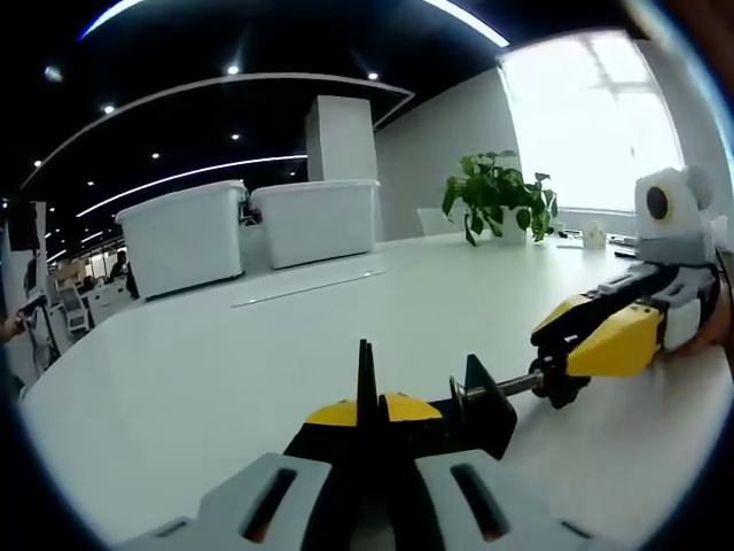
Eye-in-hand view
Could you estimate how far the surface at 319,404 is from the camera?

Around 13.6 cm

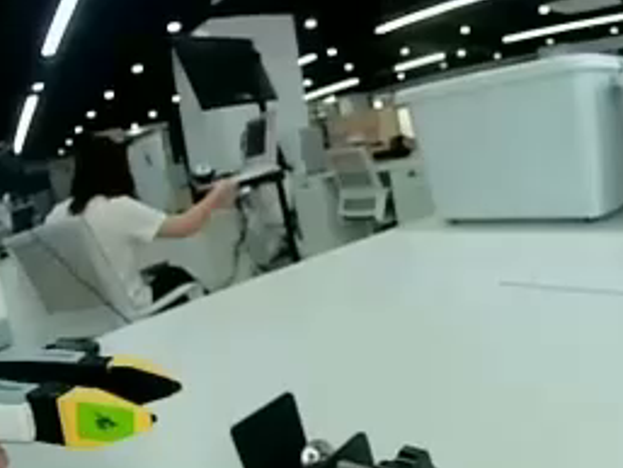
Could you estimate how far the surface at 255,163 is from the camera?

Around 222.3 cm

